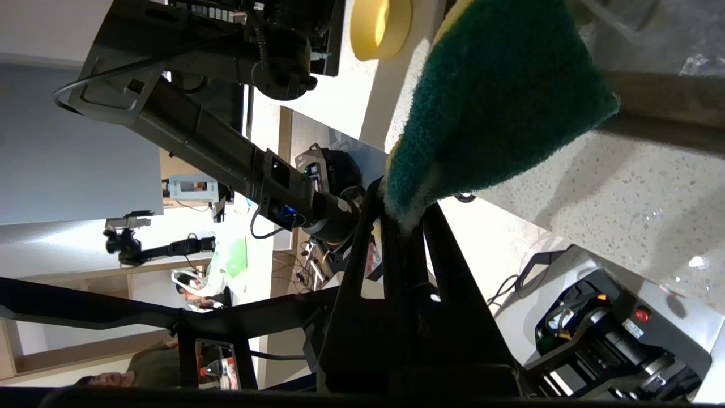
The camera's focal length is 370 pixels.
point (546, 310) observed depth = 40.1 inches
estimated 3D distance, point (656, 238) to point (173, 147) = 19.4 inches
point (656, 238) camera distance = 11.0 inches
deeper of point (173, 147) and point (703, 152) = Point (173, 147)
point (194, 119) z-depth = 17.3 inches
nearest pick (point (663, 254), point (597, 279)) = Point (663, 254)
Euclidean distance point (597, 279) to point (546, 310) = 7.3 inches
point (194, 119) to point (703, 152) dist = 19.1 inches
